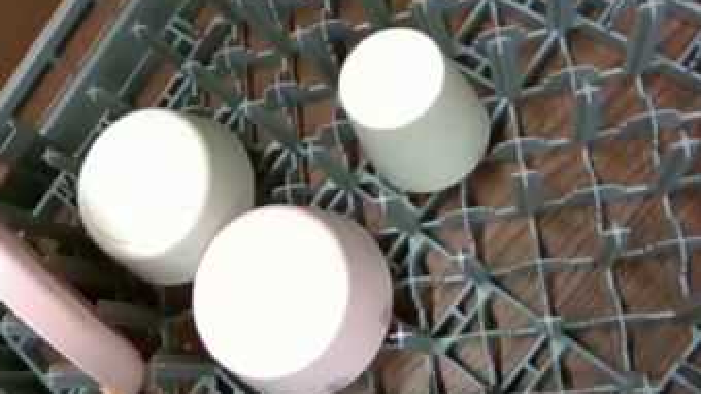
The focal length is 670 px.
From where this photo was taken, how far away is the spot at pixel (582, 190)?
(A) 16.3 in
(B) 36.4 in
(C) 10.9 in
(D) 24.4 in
A

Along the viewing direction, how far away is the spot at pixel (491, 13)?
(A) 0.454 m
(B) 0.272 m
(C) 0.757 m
A

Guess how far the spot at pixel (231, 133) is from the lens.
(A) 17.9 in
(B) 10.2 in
A

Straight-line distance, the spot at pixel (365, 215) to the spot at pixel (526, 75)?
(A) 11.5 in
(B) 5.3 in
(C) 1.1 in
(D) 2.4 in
B

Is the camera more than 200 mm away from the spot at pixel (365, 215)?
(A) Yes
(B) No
A

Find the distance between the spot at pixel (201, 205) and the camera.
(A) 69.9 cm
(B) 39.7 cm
B

